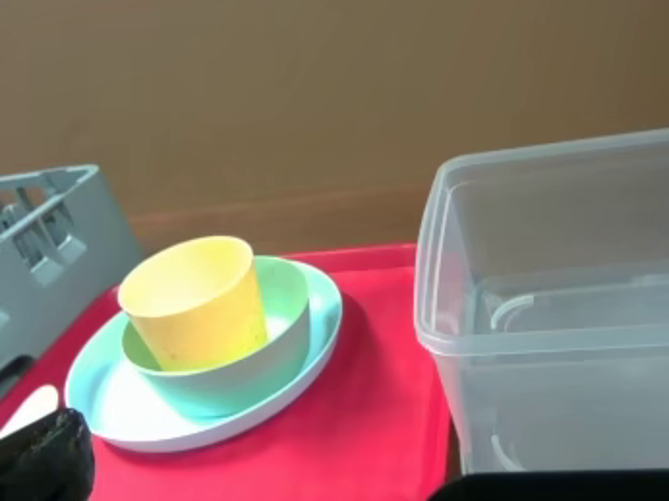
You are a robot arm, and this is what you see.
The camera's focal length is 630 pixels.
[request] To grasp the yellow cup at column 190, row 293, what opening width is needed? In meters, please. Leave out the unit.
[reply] 0.068
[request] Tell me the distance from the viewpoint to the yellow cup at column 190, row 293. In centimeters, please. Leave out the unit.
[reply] 34.9
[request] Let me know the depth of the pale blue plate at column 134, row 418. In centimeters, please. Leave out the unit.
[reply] 37.6
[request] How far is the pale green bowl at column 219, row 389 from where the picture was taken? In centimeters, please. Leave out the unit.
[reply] 34.7
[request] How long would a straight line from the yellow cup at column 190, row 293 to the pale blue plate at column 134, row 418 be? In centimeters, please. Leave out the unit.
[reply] 9.4
